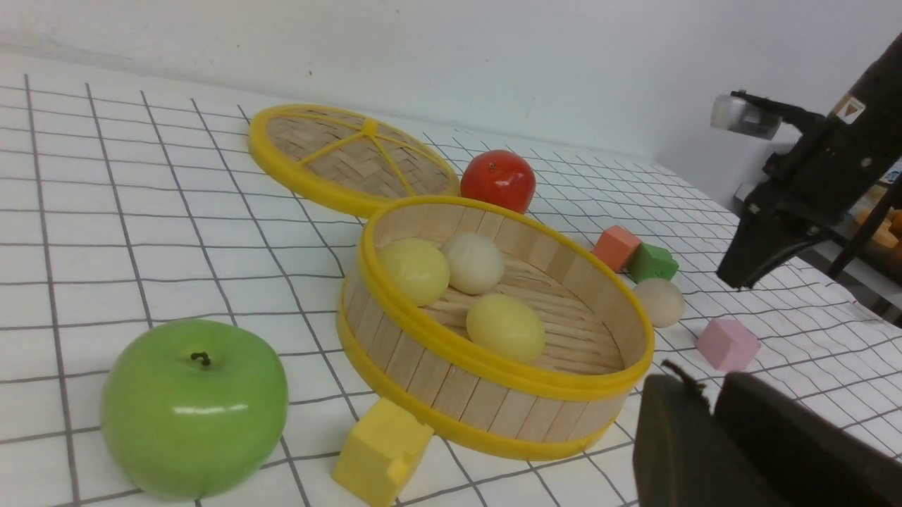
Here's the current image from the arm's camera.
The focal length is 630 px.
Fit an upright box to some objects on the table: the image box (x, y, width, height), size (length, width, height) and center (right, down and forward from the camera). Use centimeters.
- green apple: [101, 320, 187, 179], [7.3, 5.4, 6.6], [-11.5, 7.6, 28.7] cm

